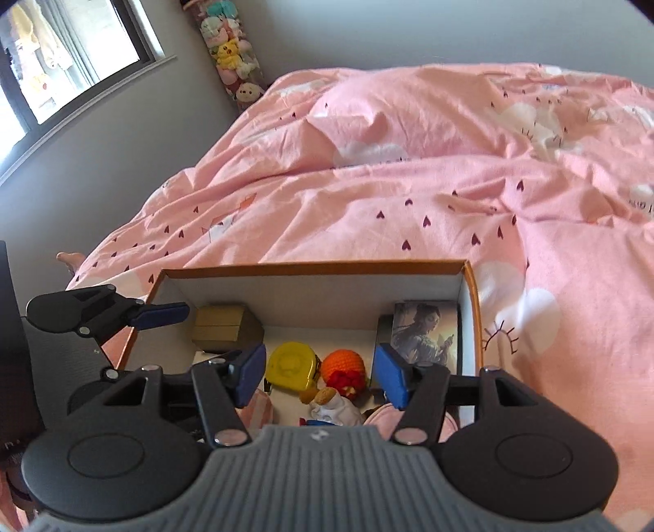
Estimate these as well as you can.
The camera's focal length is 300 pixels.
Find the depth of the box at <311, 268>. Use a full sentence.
Relative to the camera, the box at <311, 268> sits at a depth of 251 mm.
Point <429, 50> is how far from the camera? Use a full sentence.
In camera coordinates, point <429, 50> has a depth of 1301 mm.
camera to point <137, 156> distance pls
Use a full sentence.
The camera is separated from point <137, 156> by 1262 mm.
